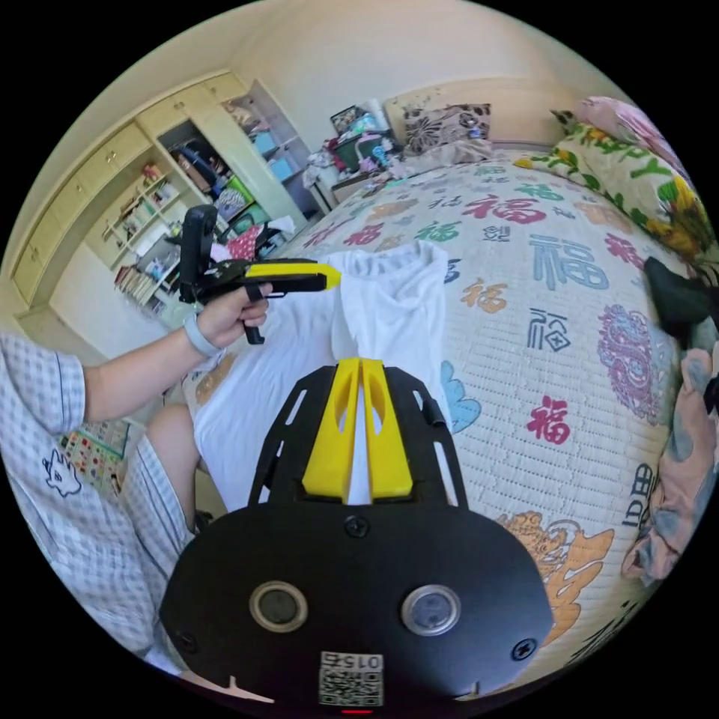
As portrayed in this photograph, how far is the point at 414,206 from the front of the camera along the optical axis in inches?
20.54

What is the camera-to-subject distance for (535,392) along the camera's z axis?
163mm

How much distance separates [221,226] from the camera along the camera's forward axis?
1.568 m

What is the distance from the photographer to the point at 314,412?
0.271 feet

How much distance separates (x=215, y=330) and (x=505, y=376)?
1.099 feet

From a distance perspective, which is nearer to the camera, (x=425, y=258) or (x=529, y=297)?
(x=529, y=297)

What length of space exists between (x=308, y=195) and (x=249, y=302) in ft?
8.958

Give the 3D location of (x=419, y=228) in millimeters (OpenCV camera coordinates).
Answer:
(143, -307, 418)

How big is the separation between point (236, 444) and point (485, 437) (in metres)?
0.361

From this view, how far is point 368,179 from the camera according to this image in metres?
1.171

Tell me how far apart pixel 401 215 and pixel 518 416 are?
592 millimetres

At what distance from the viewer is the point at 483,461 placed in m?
0.158

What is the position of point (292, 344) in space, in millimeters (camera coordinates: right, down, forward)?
(-121, -34, 380)

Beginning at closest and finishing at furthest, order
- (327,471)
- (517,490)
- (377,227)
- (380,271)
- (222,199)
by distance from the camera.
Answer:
(327,471)
(517,490)
(380,271)
(377,227)
(222,199)

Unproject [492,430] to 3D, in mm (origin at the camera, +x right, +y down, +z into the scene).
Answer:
(127, 64, 169)

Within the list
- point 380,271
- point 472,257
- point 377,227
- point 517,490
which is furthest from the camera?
point 377,227

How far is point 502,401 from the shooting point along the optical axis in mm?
177

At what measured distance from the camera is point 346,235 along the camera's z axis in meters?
0.583

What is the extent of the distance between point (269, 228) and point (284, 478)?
1.337 meters

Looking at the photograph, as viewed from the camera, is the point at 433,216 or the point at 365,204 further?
the point at 365,204

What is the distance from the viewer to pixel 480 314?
9.32 inches

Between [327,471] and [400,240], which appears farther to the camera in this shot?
[400,240]
